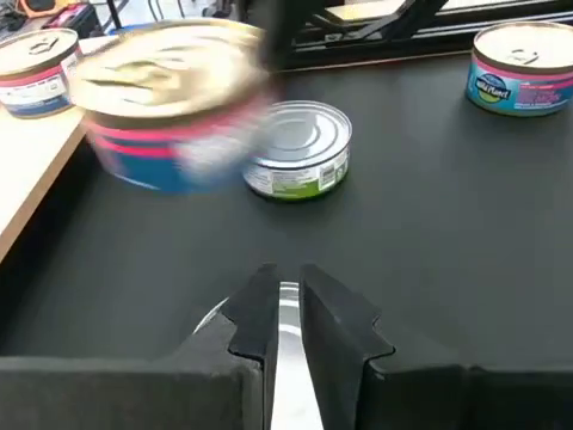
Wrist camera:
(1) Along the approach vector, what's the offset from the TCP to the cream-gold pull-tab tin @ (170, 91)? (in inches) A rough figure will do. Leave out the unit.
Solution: 2
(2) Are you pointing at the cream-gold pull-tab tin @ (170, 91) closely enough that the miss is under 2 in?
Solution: No
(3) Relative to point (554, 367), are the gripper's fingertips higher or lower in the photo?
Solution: Higher
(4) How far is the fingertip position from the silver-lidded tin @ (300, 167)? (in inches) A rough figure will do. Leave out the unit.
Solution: 6
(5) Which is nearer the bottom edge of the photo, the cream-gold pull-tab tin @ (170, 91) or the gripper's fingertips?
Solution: The gripper's fingertips
